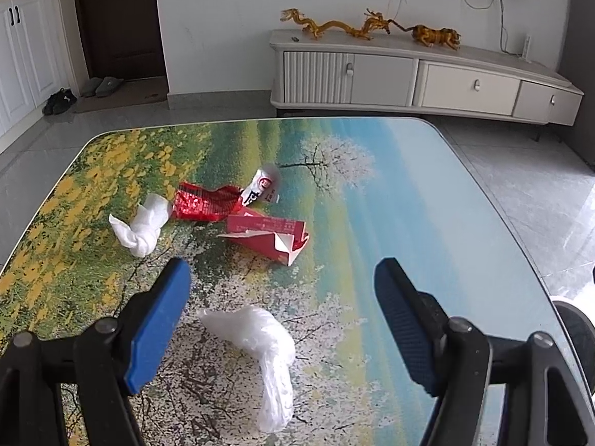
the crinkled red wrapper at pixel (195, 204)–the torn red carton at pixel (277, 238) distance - 11.0 cm.
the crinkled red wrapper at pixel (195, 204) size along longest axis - 7.0 cm.
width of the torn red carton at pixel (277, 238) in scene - 3.4 cm.
